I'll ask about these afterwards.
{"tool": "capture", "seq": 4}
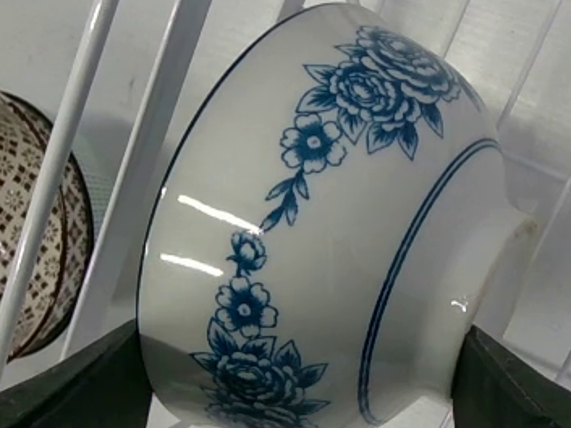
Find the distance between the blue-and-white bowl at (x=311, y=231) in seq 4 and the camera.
11.7 centimetres
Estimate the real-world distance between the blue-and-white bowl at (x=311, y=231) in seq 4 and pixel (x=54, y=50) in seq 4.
25.7 centimetres
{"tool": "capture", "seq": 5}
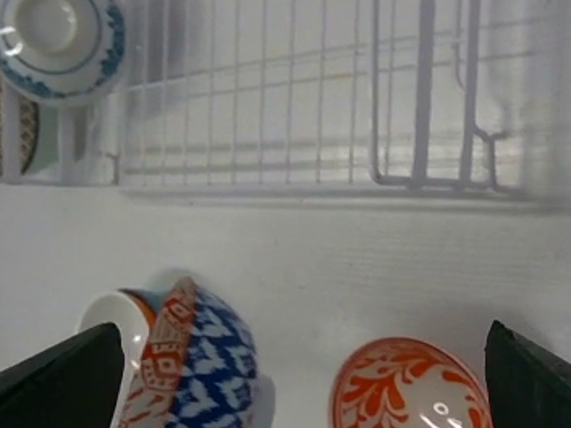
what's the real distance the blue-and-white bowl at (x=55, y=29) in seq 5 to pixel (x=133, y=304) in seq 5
22.7 centimetres
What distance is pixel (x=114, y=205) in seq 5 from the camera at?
64.8 centimetres
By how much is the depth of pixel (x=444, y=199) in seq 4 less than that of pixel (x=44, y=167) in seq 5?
52.1 centimetres
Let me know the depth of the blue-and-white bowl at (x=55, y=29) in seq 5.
51.4 centimetres
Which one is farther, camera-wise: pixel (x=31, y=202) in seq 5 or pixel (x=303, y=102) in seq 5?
pixel (x=31, y=202) in seq 5
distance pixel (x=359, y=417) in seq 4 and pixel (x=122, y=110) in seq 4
22.3 centimetres
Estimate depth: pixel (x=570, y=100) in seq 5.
36.3 centimetres
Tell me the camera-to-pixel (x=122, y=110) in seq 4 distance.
31.3 centimetres
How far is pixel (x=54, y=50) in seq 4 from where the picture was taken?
32.8 centimetres
